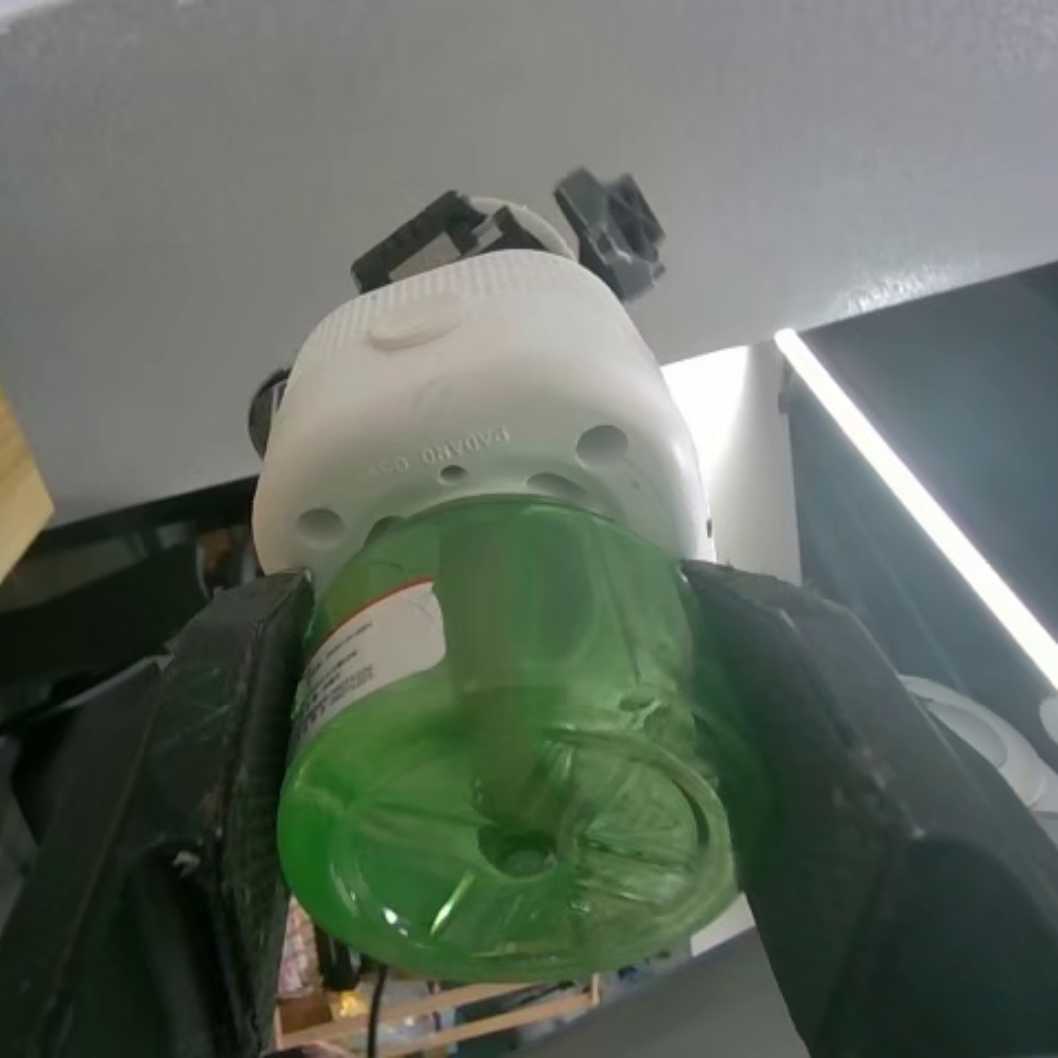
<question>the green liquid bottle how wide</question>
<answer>0.040 m</answer>
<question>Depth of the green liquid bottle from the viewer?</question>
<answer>0.071 m</answer>
